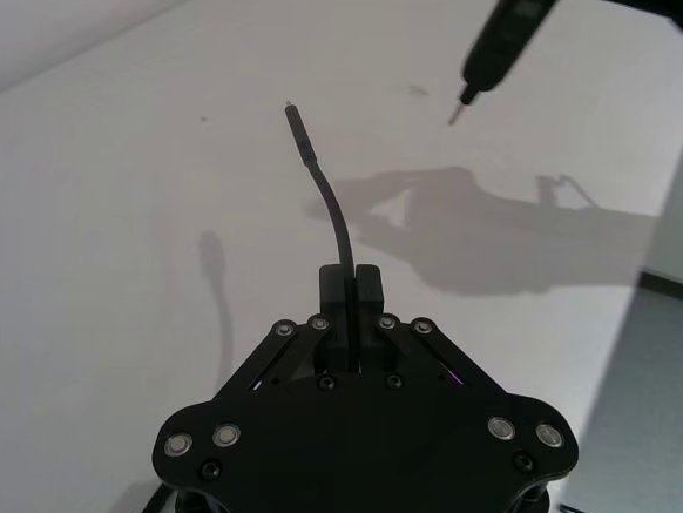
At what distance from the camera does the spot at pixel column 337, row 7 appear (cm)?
61.3 cm
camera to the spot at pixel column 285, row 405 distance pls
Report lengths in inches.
4.1 in
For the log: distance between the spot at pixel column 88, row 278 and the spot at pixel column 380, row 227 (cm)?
20.6 cm
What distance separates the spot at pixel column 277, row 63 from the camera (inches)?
20.5 in
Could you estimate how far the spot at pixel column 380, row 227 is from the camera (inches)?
13.8 in
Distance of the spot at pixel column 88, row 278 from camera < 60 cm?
yes
